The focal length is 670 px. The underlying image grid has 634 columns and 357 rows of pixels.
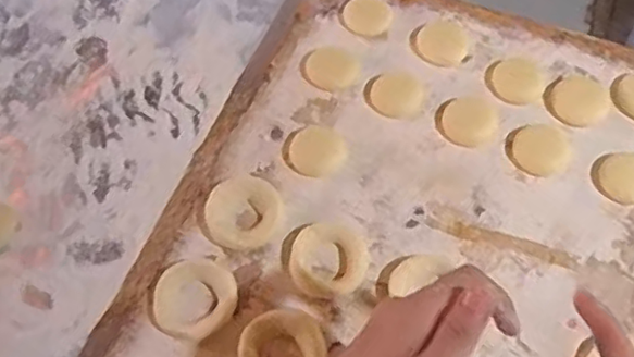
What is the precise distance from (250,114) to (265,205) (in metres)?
0.097

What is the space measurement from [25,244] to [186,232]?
15.5 cm

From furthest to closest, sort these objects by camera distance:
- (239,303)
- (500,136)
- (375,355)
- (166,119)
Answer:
(166,119) → (500,136) → (239,303) → (375,355)

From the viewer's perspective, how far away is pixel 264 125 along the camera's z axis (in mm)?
613

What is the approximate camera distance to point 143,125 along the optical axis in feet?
2.174

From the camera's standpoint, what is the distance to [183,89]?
678mm

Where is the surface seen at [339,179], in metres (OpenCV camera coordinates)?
(0.021, 0.000, 0.589)

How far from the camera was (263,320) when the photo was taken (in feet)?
1.727

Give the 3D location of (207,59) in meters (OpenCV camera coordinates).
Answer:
(-0.112, -0.124, 0.692)

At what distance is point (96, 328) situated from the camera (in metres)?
0.576

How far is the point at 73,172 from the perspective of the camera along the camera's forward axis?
0.640 meters

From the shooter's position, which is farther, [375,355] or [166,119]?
[166,119]

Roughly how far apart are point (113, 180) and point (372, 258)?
261 mm

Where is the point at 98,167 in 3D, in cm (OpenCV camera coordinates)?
(-20.6, -1.2, 64.4)

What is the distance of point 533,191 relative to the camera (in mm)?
575

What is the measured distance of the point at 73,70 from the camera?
686mm

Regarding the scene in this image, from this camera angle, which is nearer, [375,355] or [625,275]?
[375,355]

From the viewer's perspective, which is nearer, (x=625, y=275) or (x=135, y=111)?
(x=625, y=275)

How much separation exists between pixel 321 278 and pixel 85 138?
0.914ft

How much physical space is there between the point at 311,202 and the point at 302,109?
97 mm

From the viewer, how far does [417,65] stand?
637mm

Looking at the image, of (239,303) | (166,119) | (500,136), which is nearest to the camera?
(239,303)

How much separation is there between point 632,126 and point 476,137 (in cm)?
14.2
